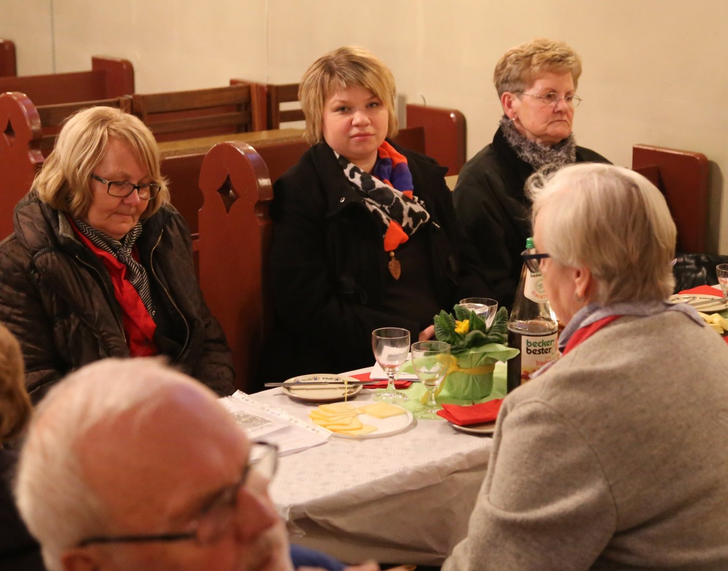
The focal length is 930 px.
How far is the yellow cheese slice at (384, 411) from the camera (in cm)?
210.7
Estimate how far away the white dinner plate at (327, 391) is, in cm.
218.9
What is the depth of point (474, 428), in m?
2.010
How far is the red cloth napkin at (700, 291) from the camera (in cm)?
305.9
